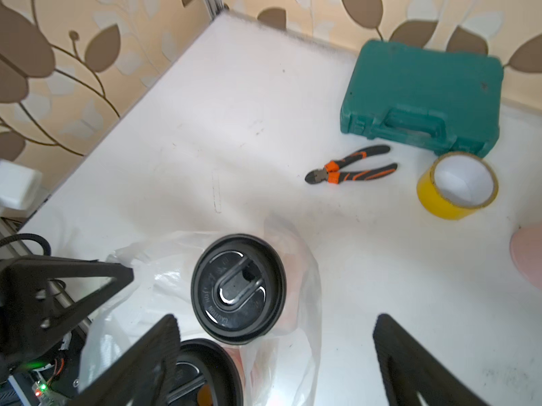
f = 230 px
- How far does the spot at pixel (350, 132) lie from the point of view of this shot?
(A) 65 centimetres
(B) 44 centimetres
- B
- whats closer to the camera the spot at pixel (410, 384) or the spot at pixel (83, 15)
(A) the spot at pixel (410, 384)
(B) the spot at pixel (83, 15)
- A
- What's the z-distance of the spot at pixel (68, 31) from the camera?
(A) 12 centimetres
(B) 46 centimetres
(C) 6 centimetres
(D) 23 centimetres
- B
- What is the depth value of the spot at pixel (440, 219)?
(A) 23 centimetres
(B) 15 centimetres
(C) 37 centimetres
(D) 57 centimetres
- C
- dist the spot at pixel (440, 219) to the spot at pixel (350, 132)?
(A) 21 centimetres
(B) 34 centimetres
- A
- Tell me the distance between the spot at pixel (68, 31) and the spot at pixel (400, 378).
(A) 71 centimetres
(B) 35 centimetres
- A
